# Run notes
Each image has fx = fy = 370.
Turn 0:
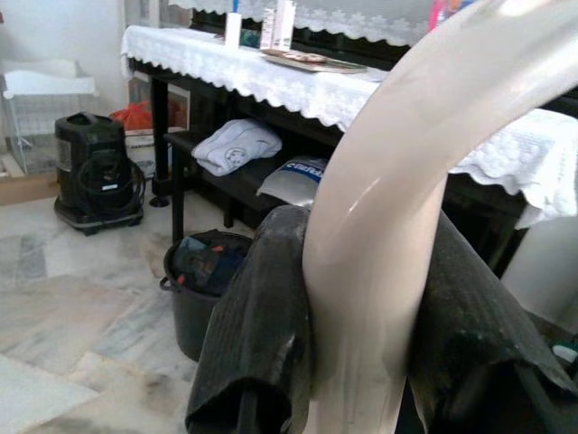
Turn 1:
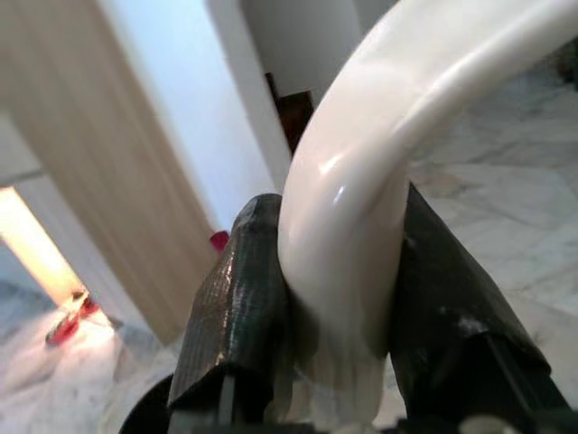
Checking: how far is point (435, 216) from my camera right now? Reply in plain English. Measured from the camera, point (435, 216) is 7.6cm away.
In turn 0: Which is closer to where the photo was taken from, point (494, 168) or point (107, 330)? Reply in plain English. Of point (494, 168) and point (107, 330), the camera is closer to point (494, 168).
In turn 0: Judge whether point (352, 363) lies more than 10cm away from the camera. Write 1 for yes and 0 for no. 0
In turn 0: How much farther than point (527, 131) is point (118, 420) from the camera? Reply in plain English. Taking point (527, 131) as the reference, point (118, 420) is farther away by 20.3cm.
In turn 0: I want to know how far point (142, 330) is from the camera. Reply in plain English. Point (142, 330) has a depth from the camera of 103.1cm.
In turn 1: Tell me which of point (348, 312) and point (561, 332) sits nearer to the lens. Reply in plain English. In the depth comparison of point (348, 312) and point (561, 332), the closer one is point (348, 312).
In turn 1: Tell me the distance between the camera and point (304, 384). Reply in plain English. Seen from the camera, point (304, 384) lies at a depth of 7.5cm.
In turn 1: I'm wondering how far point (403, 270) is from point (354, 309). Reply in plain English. The direct distance between point (354, 309) and point (403, 270) works out to 1.1cm.
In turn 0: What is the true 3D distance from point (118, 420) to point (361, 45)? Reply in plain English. A string stretched from point (118, 420) to point (361, 45) would measure 117.6cm.
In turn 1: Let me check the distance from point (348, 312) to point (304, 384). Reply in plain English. The vector from point (348, 312) to point (304, 384) has a length of 2.5cm.
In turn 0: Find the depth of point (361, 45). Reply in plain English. From where the picture was taken, point (361, 45) is about 109.6cm away.
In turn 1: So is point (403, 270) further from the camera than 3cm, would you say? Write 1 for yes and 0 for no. 1
